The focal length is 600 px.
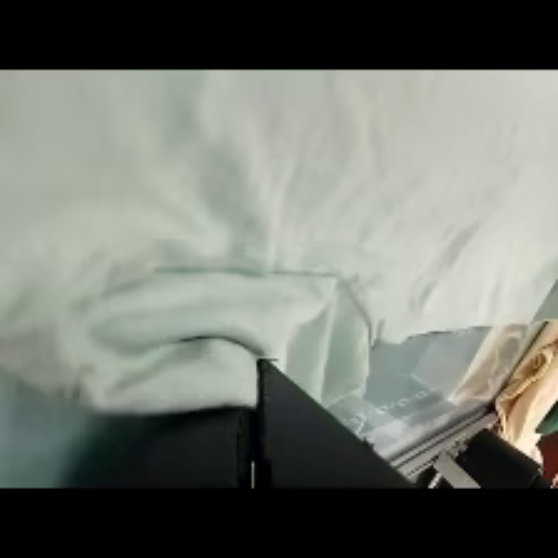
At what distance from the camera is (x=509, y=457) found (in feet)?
2.154

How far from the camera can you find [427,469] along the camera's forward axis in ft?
1.983

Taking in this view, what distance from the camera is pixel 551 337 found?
713mm

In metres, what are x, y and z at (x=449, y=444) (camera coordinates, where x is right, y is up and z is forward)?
(0.196, -0.162, 0.619)

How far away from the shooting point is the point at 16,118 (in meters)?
0.115

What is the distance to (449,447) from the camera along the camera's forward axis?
62.4cm

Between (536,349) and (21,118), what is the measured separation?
721 mm

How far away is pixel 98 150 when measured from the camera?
13.2 cm

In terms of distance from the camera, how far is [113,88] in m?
0.127

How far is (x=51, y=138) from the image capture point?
12.2cm

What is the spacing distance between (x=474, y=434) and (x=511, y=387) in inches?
3.75

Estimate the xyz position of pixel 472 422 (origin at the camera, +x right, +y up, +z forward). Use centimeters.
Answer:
(23.6, -14.9, 66.6)

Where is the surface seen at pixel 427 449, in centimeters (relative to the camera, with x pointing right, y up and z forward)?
(15.8, -15.2, 56.6)

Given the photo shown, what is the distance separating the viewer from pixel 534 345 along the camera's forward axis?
71.8cm
